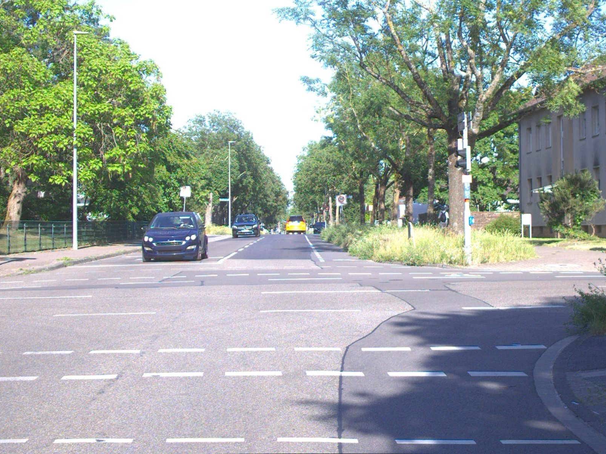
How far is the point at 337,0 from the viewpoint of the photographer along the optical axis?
38.7 metres

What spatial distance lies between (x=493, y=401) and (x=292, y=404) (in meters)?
1.59

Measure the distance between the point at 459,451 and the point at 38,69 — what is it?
45.5 meters

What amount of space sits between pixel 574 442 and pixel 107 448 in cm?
300

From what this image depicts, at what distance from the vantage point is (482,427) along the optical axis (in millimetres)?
8903

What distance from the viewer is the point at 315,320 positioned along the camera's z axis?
662 inches

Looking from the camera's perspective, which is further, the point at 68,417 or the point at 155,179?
the point at 155,179

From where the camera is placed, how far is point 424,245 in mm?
34757

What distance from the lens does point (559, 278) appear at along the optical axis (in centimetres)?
2608

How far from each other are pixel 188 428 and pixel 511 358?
4795 millimetres

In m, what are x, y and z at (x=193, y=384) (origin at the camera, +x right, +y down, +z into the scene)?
(-0.92, 1.32, 10.94)

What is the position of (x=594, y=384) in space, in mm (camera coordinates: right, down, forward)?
(2445, 1314, 10880)

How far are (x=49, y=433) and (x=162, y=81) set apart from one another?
4526 centimetres

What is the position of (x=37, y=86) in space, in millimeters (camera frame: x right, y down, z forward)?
(-10817, -5696, 52994)

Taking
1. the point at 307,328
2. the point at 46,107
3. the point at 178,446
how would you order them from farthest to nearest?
1. the point at 46,107
2. the point at 307,328
3. the point at 178,446

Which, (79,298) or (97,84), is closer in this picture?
(79,298)

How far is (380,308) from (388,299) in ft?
5.09

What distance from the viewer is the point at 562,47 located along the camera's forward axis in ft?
117

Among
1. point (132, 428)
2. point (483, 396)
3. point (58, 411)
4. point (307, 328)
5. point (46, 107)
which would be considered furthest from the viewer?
point (46, 107)

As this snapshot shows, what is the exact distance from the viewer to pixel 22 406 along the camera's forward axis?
995 centimetres

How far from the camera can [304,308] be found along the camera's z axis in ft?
62.7

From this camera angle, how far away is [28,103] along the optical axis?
50.1 meters

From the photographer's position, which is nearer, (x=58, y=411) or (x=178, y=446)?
(x=178, y=446)
